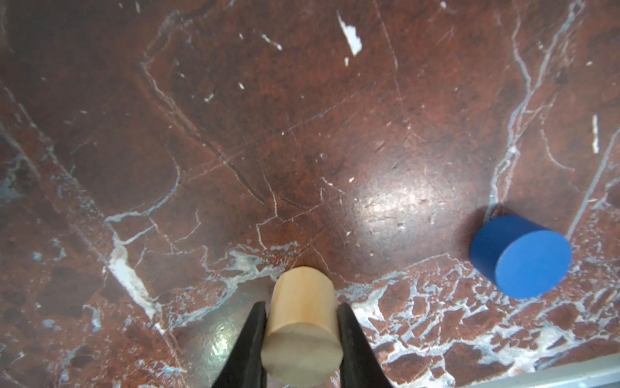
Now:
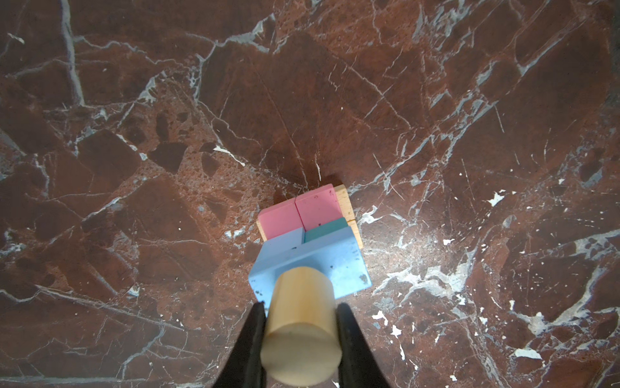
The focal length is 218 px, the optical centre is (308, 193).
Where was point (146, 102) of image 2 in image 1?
out of view
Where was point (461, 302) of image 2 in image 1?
out of view
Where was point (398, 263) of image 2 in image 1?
out of view
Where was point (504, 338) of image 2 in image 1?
out of view
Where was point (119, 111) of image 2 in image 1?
out of view
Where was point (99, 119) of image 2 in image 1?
out of view
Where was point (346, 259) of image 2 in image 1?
out of view
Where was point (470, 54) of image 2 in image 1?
out of view
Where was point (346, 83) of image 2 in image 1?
out of view
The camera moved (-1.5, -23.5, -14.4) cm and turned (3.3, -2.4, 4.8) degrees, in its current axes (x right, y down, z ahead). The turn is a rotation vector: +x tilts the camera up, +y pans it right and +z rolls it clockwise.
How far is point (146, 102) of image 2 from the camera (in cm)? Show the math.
In image 1: out of view, so can't triangulate
Estimated depth ≈ 16.7 cm
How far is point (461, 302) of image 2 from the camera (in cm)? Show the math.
In image 1: out of view, so can't triangulate
Estimated depth ≈ 20.1 cm
